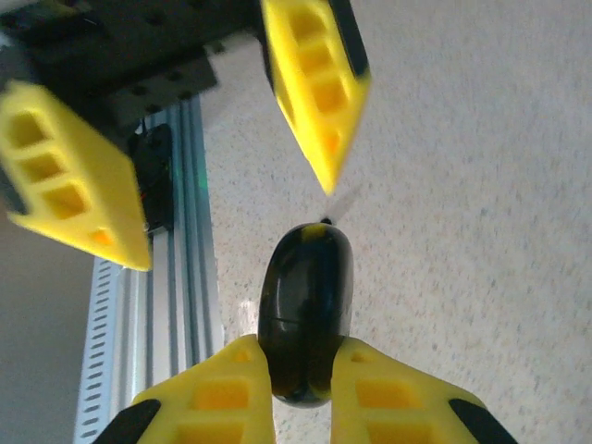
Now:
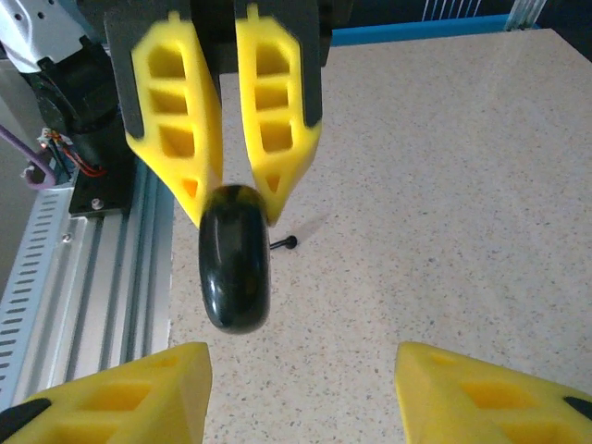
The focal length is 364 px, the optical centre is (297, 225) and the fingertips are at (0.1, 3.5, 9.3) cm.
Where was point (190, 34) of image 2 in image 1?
[39, 96]
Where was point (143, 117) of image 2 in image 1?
[23, 192]
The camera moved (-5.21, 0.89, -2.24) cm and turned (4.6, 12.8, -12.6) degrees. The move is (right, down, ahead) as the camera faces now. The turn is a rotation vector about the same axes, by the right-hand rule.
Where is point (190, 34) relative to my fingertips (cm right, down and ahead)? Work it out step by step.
Match in image 1: (39, 96)
Lens distortion: small
With the camera's turn undone = (39, 96) rotated by (-4.6, -12.8, 12.6) degrees = (-54, 35)
Disparity in x = -54 - 190 = -244 px
Pixels from centre = -54 - 297 = -351 px
Depth = (focal length · move right - pixels from centre · move ahead) / disparity = (364 · (-5.21) - (-351) · (-2.24)) / (-244) = (-1896.44 - 786.24) / (-244) = -2682.68 / (-244) = 11.0 cm
Right of the camera = (x - centre x) · depth / focal length = (190 - 297) · 11.0 / 364 = -3.2 cm
Down from the camera = (y - centre y) · depth / focal length = (34 - 225) · 11.0 / 364 = -5.8 cm
Offset = (right, down, depth) - fingertips = (-3.2, -5.8, 11.0) - (0.1, 3.5, 9.3) = (-3.3, -9.3, 1.7) cm
If I closed now, would that point be between the fingertips? no
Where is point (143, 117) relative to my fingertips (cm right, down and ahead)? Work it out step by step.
Match in image 1: (23, 192)
Lens distortion: small
With the camera's turn undone = (23, 192) rotated by (-4.6, -12.8, 12.6) degrees = (-112, 135)
Disparity in x = -112 - 143 = -255 px
Pixels from centre = -112 - 297 = -409 px
Depth = (focal length · move right - pixels from centre · move ahead) / disparity = (364 · (-5.21) - (-409) · (-2.24)) / (-255) = (-1896.44 - 916.16) / (-255) = -2812.6 / (-255) = 11.0 cm
Right of the camera = (x - centre x) · depth / focal length = (143 - 297) · 11.0 / 364 = -4.7 cm
Down from the camera = (y - centre y) · depth / focal length = (117 - 225) · 11.0 / 364 = -3.3 cm
Offset = (right, down, depth) - fingertips = (-4.7, -3.3, 11.0) - (0.1, 3.5, 9.3) = (-4.8, -6.8, 1.7) cm
If I closed now, would that point be between the fingertips? no
